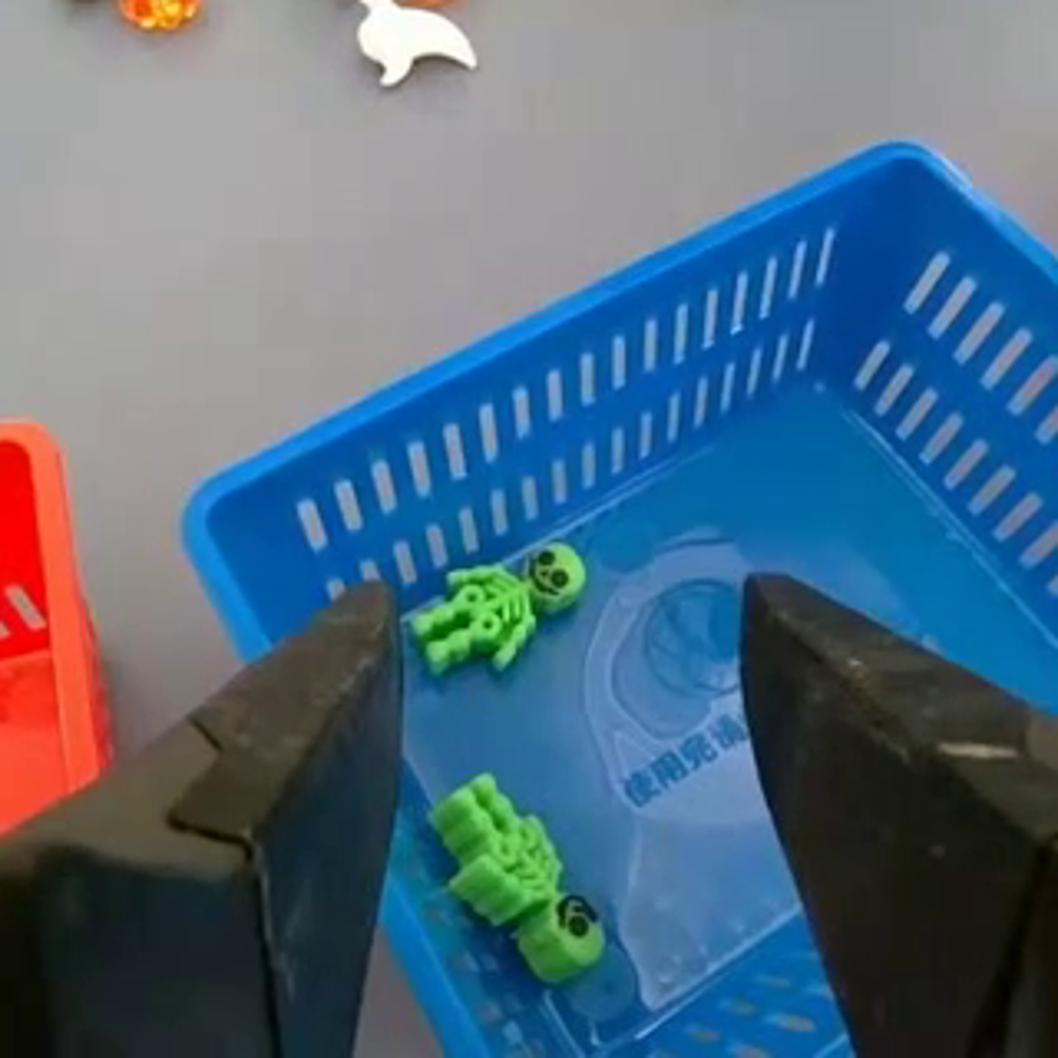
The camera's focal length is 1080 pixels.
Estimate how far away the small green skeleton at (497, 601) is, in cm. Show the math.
Actual size ≈ 3.3 cm
Edge pixels: (431, 665), (556, 546)
Size in the image = sqrt((556 - 431)^2 + (665 - 546)^2) = 173 px
Distance = focal length * actual size / size in the image = 1080 * 3.3 / 173 = 20.6 cm
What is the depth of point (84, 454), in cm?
23.8
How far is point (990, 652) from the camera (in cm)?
20.7
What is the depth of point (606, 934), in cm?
18.2
